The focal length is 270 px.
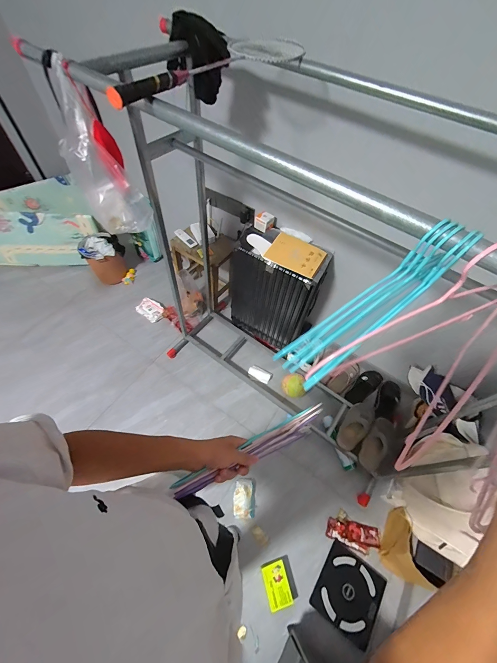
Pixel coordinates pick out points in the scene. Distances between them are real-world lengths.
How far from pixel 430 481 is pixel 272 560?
0.793 meters

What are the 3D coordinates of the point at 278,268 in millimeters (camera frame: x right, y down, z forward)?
(142, -299, 1282)

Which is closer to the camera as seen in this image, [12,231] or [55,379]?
[55,379]

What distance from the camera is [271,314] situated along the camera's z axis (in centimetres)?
161.3

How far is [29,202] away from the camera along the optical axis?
2087mm

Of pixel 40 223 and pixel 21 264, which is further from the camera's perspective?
pixel 21 264

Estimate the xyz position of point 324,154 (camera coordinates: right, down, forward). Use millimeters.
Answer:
(365, -853, 1300)

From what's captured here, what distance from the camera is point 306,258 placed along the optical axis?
1.289m

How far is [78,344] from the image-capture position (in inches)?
69.15

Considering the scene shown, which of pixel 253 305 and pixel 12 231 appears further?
pixel 12 231

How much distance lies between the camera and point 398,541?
1251mm

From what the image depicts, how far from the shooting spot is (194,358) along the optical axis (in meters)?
1.782

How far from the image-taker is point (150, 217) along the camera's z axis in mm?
890

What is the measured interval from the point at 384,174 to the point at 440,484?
53.94 inches

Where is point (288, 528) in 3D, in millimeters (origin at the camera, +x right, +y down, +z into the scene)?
(195, 973, 1333)

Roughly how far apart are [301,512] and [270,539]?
0.193 metres

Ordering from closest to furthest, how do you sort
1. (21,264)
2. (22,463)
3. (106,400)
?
(22,463) < (106,400) < (21,264)

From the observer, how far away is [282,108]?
1.119 m

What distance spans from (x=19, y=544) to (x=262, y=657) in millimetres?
1428

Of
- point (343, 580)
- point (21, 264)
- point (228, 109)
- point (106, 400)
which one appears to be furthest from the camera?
point (21, 264)

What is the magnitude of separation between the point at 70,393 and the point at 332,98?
1.952 m

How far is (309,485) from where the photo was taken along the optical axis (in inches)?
55.41

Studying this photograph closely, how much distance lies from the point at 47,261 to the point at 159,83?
211.0cm
